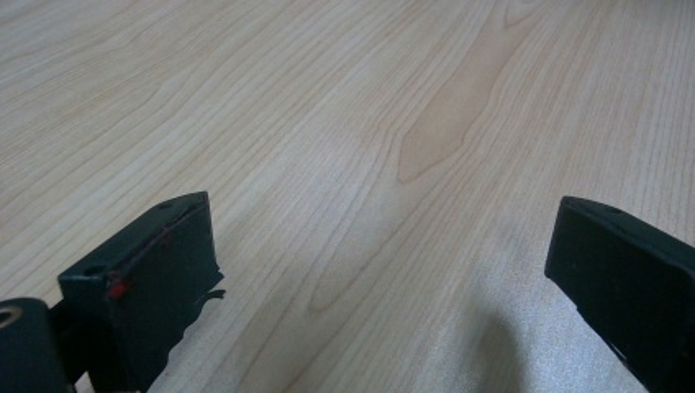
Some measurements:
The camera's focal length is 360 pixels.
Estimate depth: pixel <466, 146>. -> 5.8in
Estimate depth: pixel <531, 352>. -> 4.0in
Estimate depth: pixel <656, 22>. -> 7.8in
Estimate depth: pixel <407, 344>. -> 4.1in
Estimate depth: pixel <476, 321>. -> 4.2in
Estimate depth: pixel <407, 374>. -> 3.9in
